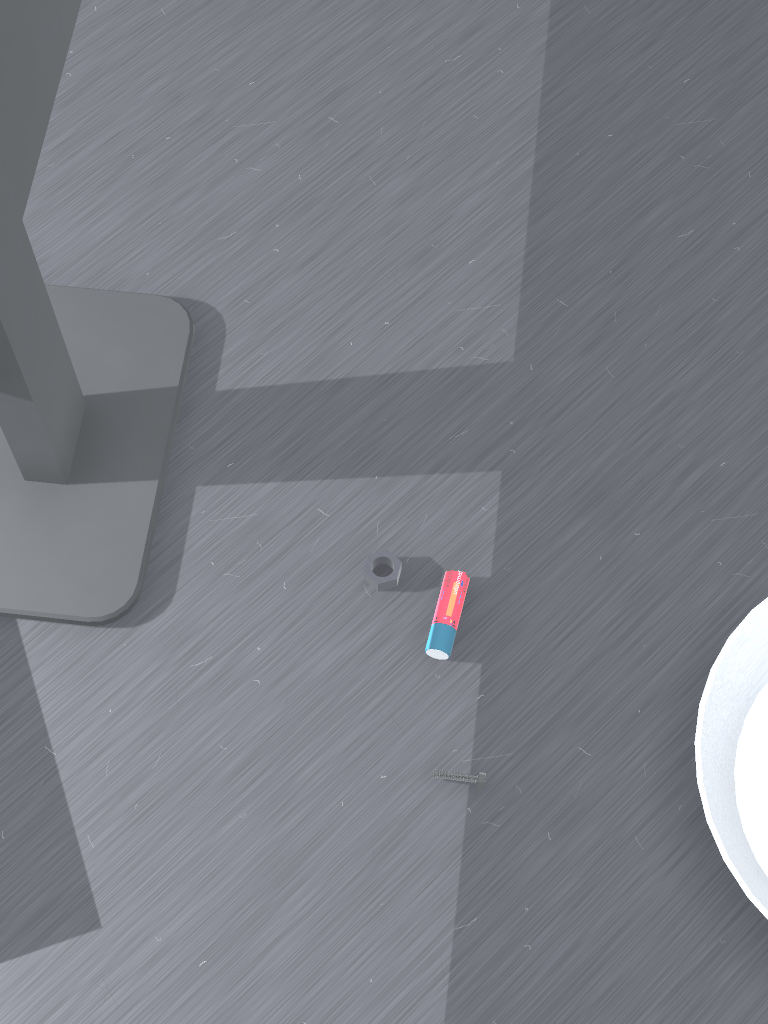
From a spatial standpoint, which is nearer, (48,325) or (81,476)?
(48,325)

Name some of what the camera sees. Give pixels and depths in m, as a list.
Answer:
- battery (447, 614): 0.924 m

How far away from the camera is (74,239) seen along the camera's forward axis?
1060 mm

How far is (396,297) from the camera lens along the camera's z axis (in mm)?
1036

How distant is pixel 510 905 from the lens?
865 mm

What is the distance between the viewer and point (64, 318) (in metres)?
1.021

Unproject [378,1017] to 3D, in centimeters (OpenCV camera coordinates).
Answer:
(-0.3, 25.4, 84.1)

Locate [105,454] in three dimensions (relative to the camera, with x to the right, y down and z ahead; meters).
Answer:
(-0.163, -0.034, 0.978)

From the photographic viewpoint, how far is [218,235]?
3.477 ft

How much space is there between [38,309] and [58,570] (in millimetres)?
155

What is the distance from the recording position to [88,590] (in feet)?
3.080

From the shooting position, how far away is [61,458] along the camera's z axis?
0.952m

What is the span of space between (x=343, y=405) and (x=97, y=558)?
0.570 ft

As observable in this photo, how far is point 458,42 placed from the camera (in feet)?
3.701

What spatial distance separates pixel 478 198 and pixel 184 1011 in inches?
20.89

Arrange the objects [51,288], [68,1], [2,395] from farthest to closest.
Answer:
1. [51,288]
2. [68,1]
3. [2,395]

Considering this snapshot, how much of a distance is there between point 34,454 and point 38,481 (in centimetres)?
3.4

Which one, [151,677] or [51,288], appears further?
[51,288]
